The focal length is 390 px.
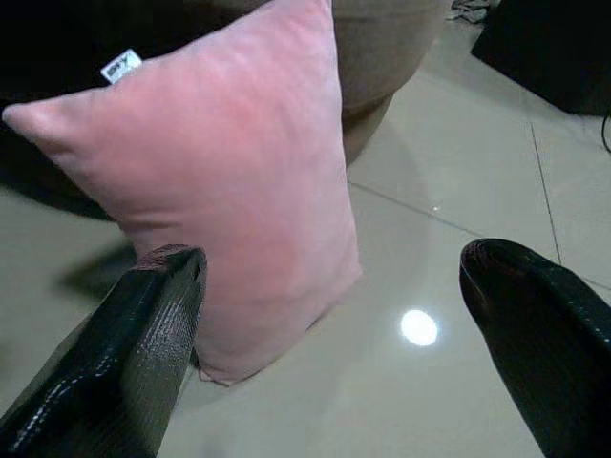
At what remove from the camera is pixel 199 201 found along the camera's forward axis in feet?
1.04

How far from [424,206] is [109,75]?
66.2 centimetres

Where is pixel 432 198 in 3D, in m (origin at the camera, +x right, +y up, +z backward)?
(0.273, 0.054, -0.840)

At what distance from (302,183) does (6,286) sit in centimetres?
43.0

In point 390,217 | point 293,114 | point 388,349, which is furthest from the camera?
point 390,217

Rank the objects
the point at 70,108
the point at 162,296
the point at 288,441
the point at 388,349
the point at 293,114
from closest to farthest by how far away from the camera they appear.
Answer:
the point at 162,296
the point at 70,108
the point at 293,114
the point at 288,441
the point at 388,349

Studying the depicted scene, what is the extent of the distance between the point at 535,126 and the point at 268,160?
1107 mm

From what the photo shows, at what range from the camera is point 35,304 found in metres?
0.50

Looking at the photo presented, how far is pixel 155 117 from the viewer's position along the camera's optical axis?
295 millimetres

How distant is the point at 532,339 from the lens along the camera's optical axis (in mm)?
75

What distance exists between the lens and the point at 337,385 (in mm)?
537

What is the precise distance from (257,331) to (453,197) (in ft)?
1.97

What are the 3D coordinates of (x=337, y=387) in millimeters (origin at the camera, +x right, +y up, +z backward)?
(42, -227, -535)

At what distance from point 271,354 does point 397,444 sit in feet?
0.68

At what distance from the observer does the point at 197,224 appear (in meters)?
0.32

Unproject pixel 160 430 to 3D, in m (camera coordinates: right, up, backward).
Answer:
(-0.028, -0.040, -0.075)

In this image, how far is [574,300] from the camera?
2.63 inches

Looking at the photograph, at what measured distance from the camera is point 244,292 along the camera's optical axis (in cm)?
38.4

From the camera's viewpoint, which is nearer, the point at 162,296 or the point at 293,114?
the point at 162,296

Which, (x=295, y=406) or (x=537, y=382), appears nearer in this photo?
(x=537, y=382)

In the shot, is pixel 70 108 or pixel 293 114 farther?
pixel 293 114

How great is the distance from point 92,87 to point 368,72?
33.2 cm

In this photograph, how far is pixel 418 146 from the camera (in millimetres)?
935
